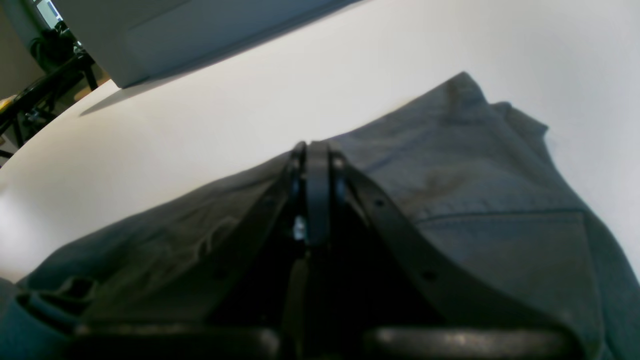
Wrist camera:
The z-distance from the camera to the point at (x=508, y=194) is 14.3 centimetres.
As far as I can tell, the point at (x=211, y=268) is 6.0 centimetres from the camera.
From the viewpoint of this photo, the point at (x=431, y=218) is 14.6 centimetres away.
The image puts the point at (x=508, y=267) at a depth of 12.6 centimetres.
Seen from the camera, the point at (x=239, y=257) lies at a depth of 6.4 centimetres.
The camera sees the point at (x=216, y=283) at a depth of 5.6 centimetres.
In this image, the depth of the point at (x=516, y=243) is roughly 13.1 centimetres.
